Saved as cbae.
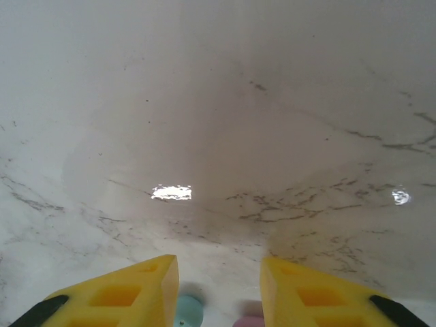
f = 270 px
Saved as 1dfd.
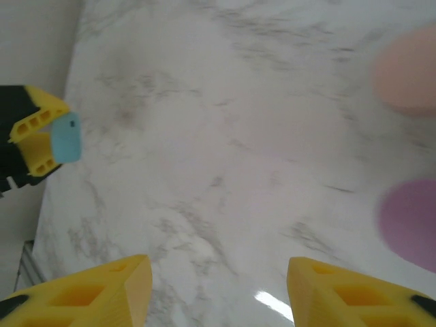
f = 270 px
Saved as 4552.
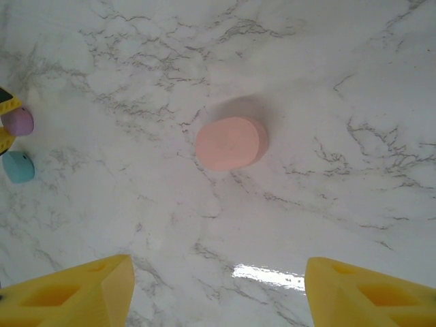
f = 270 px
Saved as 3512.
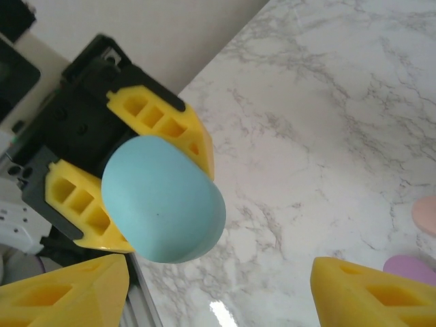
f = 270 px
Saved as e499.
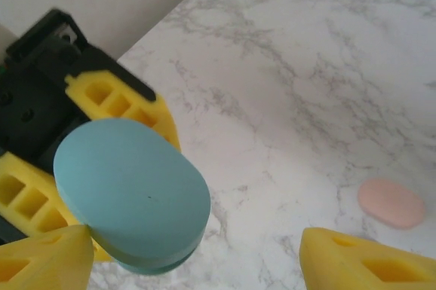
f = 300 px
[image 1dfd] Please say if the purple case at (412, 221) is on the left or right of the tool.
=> Right.
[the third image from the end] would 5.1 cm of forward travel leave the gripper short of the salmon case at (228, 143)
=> Yes.
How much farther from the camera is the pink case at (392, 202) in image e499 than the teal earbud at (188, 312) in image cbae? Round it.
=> 21 cm.
